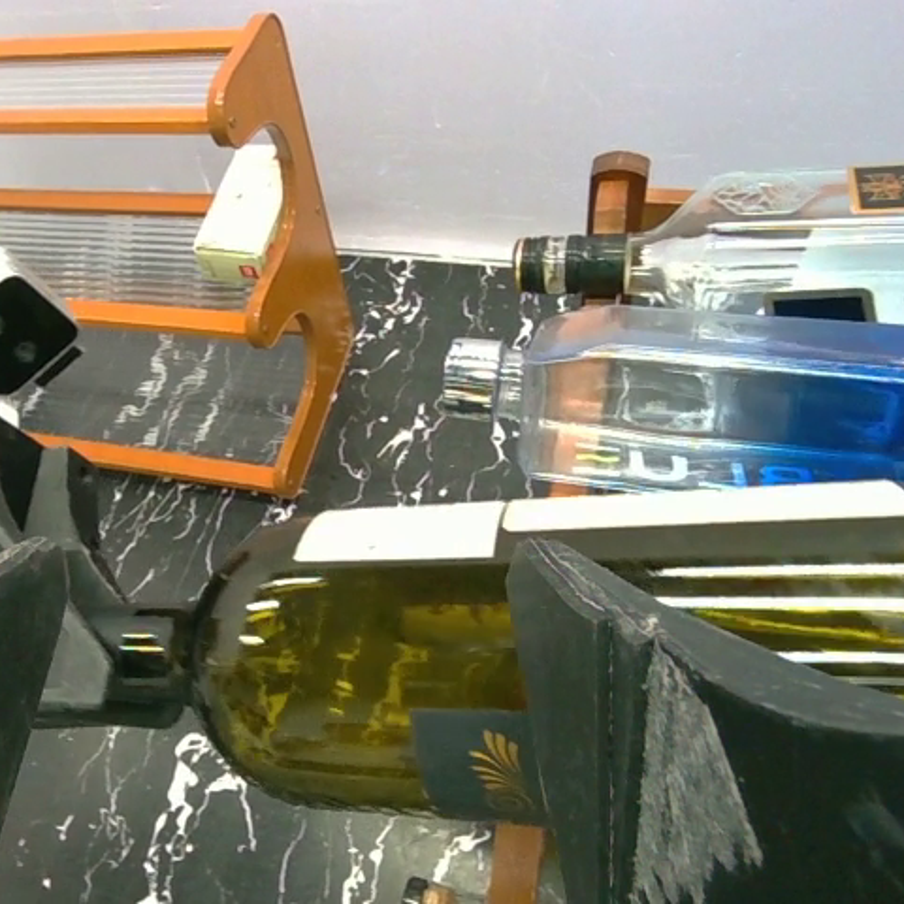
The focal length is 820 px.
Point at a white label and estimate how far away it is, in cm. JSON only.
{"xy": [403, 532], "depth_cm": 18.4}
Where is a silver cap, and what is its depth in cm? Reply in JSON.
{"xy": [471, 375], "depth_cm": 33.3}
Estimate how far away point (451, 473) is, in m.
0.652
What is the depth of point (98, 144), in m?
0.834
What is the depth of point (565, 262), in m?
0.399
